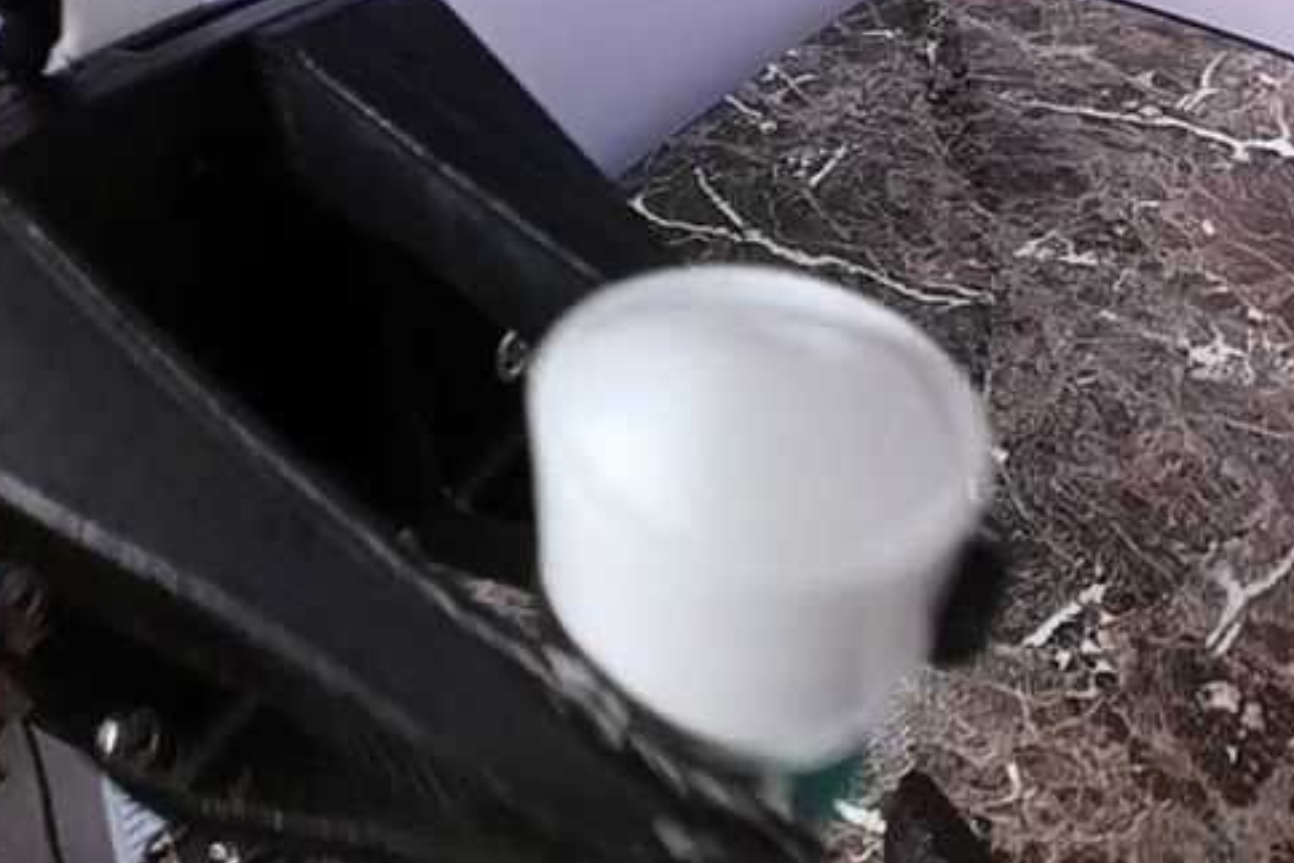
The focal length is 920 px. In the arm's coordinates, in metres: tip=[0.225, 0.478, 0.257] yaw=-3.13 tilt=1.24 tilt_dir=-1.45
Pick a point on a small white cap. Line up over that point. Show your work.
Small white cap: at (762, 448)
Where the gripper would land: (712, 816)
Offset right in the image ≈ 0.023 m
Offset up in the image ≈ -0.002 m
Image right, in the arm's axes = (cos(yaw), sin(yaw)) = (cos(-3.13), sin(-3.13)) = (-1.000, -0.012)
Image up, in the arm's axes = (-sin(yaw), cos(yaw)) = (0.012, -1.000)
Move = offset right · image right + offset up · image up = 0.023 · (-1.000, -0.012) + (-0.002) · (0.012, -1.000) = (-0.023, 0.002) m
Goal = tip + move = (0.225, 0.478) + (-0.023, 0.002) = (0.202, 0.480) m
Distance to move = √((-0.023)² + 0.002²) = 0.023 m
Lined up before the move (within 0.02 m)? 0.023 ≥ 0.02, so no
